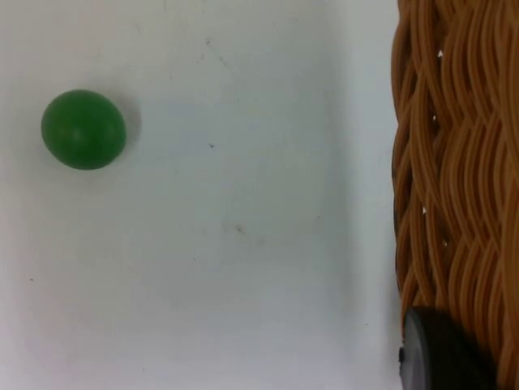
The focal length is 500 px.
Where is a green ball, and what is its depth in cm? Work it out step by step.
Pixel: (83, 129)
Endpoints: (56, 157), (111, 102)
Span in the image = sqrt((111 - 56)**2 + (157 - 102)**2) = 78 px
Actual span ~ 4.2 cm
Distance = focal length * actual span / span in the image = 500 * 4.2 / 78 = 26.9 cm
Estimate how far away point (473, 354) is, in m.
0.117
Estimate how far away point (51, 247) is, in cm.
28.7
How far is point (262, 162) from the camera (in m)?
0.347
